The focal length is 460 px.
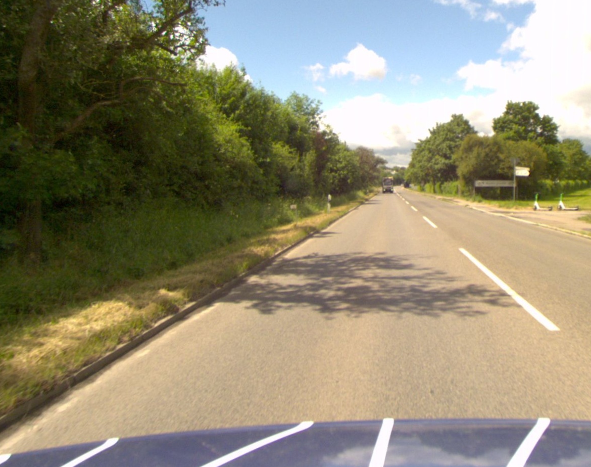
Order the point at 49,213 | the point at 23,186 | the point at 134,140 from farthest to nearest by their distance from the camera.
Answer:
the point at 134,140 → the point at 49,213 → the point at 23,186

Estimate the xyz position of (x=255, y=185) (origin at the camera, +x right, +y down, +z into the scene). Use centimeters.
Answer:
(-170, -242, 2346)

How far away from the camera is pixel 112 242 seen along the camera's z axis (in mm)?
10957

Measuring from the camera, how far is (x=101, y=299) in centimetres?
836

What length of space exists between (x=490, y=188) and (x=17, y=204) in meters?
50.7

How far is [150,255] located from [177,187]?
6.95 m

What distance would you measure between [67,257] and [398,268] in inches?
244

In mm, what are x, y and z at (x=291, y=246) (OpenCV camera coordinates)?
(34, 329, 12639)

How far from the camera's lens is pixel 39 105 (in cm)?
833

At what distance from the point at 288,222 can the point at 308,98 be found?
23.7 meters

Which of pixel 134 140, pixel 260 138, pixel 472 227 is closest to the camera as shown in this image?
pixel 134 140

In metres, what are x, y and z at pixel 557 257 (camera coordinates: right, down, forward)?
(6.03, 0.59, 9.62)

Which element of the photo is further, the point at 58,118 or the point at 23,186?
the point at 58,118

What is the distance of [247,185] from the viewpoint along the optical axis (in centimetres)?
2202

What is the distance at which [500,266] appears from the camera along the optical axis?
8.75m

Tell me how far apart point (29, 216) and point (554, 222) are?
18282 millimetres

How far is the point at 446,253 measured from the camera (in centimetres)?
1054

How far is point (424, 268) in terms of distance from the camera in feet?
29.7

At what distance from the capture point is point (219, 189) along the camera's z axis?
63.6 ft

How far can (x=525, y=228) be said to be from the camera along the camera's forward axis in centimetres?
1640

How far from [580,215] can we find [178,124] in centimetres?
1992

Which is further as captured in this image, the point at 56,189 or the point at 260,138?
the point at 260,138
